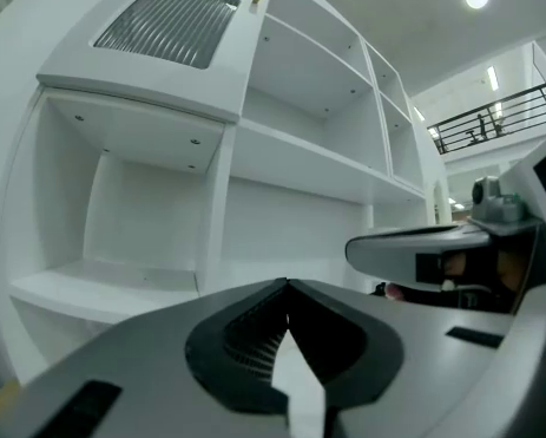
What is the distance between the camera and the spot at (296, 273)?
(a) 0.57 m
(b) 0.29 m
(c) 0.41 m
(a)
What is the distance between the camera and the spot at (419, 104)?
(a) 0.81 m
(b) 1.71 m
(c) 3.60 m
(c)
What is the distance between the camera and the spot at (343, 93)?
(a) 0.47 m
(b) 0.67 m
(a)
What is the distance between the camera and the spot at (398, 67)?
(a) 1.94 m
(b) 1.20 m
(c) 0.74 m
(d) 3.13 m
(d)
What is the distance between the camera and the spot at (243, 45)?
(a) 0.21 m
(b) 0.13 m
(a)
